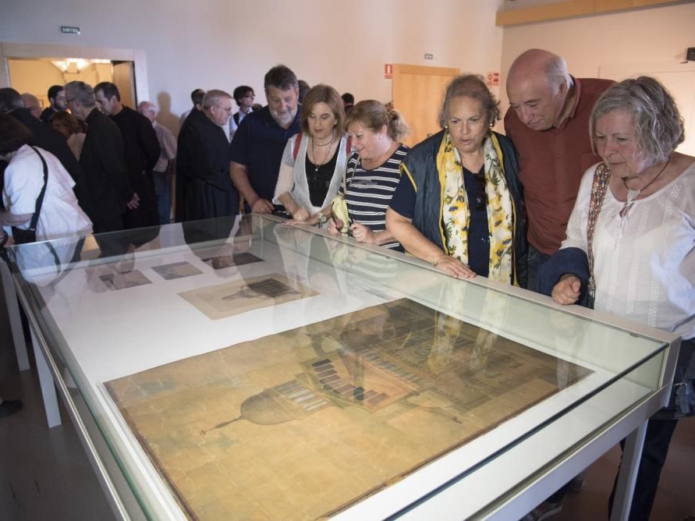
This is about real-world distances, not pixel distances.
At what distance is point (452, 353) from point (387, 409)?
297 millimetres

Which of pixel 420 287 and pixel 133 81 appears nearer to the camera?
pixel 420 287

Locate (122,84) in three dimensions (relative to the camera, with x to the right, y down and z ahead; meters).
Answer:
(-2.64, -2.06, 6.18)

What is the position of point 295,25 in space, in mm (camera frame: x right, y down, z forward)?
(-702, -3149, 7107)

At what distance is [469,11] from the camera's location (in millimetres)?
9231

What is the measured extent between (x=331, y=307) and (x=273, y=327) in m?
0.21

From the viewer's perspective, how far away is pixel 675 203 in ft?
4.74

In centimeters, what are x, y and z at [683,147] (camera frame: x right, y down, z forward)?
(474, -160, 761)

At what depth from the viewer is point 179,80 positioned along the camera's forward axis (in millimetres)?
6257

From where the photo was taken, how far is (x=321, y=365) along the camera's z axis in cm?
122

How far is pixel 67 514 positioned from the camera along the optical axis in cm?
206

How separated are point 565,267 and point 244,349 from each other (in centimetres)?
101

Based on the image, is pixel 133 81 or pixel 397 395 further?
pixel 133 81

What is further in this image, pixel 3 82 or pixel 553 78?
pixel 3 82

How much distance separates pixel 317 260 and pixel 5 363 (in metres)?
2.53

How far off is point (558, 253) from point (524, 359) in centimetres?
61

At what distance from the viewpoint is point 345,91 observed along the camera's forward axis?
794cm

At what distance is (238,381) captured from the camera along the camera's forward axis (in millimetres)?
1156

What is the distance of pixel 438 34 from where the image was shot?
350 inches

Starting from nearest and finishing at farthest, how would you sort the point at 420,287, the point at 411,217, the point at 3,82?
the point at 420,287, the point at 411,217, the point at 3,82

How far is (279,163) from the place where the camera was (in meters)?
3.32

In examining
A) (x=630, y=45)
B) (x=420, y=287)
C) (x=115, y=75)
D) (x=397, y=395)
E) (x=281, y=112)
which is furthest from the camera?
(x=630, y=45)

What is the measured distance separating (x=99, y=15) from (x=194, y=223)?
4.19 meters
